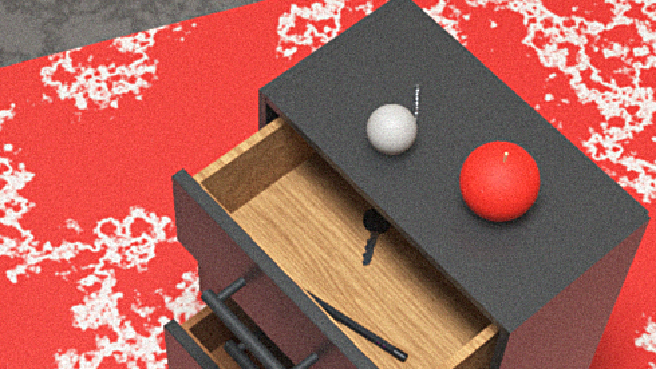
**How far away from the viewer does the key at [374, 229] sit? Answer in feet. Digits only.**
4.4

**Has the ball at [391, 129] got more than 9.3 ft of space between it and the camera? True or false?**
False.

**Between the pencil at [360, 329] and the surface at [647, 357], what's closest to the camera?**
pencil at [360, 329]

